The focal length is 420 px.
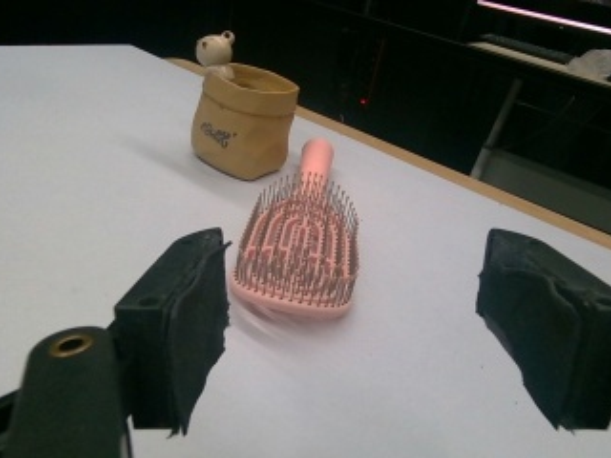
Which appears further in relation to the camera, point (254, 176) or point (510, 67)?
point (510, 67)

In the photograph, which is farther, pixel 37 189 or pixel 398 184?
pixel 398 184

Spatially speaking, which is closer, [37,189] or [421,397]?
[421,397]

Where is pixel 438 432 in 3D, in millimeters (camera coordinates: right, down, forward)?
(60, 91, 184)

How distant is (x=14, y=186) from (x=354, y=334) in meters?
0.243

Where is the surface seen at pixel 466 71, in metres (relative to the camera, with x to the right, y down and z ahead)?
(0.625, -0.609, 1.578)

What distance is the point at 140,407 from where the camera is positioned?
70 millimetres

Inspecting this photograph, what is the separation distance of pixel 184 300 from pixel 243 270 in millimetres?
158

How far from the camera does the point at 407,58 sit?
1781mm

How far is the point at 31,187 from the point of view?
284mm

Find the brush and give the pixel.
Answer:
(298,250)

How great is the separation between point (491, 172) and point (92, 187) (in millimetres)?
1629

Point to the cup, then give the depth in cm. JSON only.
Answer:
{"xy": [241, 119], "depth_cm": 32.5}

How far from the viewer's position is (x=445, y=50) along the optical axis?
1077 millimetres

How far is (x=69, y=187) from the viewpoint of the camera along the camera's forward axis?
0.961 ft

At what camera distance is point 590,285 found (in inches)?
2.80

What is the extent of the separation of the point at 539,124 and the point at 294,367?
1.656 metres

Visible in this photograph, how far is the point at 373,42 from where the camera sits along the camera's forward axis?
6.124 feet

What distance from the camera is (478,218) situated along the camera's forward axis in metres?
0.382
